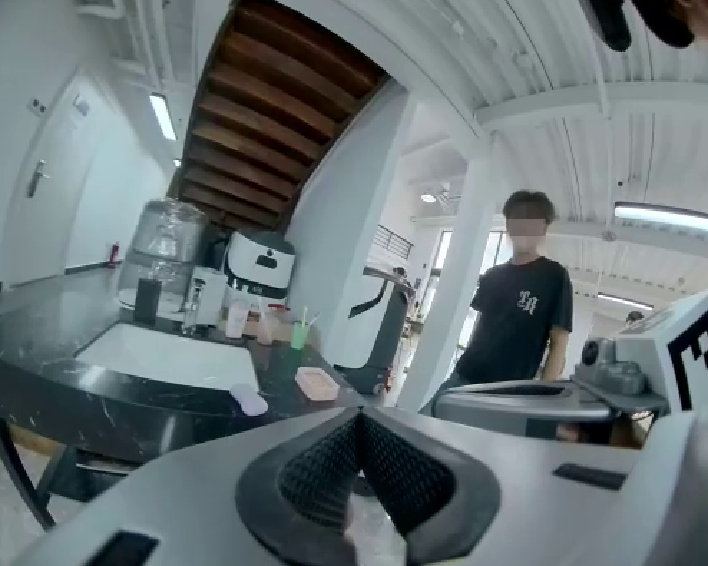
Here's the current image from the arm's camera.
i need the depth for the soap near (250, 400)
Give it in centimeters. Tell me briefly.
In camera coordinates, the soap near (250, 400) has a depth of 37.0 centimeters.
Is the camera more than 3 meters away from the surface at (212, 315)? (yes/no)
no
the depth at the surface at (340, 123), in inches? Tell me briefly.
The surface at (340, 123) sits 69.4 inches from the camera.
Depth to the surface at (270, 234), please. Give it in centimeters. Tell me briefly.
From the viewpoint of this photo, the surface at (270, 234) is 168.8 centimeters away.
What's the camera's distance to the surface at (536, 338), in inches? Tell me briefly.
The surface at (536, 338) is at a depth of 26.4 inches.
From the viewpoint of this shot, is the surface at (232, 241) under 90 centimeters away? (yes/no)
no
